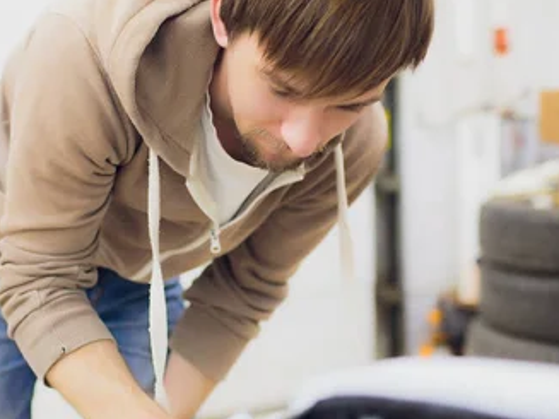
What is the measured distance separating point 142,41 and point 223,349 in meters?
0.46

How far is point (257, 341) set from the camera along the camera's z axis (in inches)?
85.6

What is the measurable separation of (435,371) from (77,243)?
431mm

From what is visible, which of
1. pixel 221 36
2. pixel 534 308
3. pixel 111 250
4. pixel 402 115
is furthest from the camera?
pixel 402 115

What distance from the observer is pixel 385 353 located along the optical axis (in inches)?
94.7

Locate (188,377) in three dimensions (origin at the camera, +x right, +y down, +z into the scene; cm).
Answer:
(-11, 21, 107)

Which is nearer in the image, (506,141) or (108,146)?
(108,146)

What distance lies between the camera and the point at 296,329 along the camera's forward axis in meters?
2.22

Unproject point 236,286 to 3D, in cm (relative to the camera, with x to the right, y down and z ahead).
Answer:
(-6, 10, 110)

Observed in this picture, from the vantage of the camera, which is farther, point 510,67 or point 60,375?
point 510,67

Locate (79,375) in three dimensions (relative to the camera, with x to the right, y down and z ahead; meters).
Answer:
(-0.19, 0.16, 0.81)

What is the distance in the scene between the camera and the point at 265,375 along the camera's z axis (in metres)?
2.21

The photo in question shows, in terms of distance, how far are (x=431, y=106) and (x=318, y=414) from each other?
1.81 meters

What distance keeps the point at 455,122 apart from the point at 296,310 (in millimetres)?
662

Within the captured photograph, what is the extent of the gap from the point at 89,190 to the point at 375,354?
1.66m

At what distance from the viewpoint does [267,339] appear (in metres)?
2.20

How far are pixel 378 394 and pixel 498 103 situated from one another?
1.87 m

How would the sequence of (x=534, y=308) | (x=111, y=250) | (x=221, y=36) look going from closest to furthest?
(x=221, y=36) < (x=111, y=250) < (x=534, y=308)

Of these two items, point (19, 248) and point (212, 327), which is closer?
point (19, 248)

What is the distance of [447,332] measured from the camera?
228 cm

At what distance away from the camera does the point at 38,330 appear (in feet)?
2.69

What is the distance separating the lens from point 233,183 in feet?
3.00

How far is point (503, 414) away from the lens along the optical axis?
0.52m
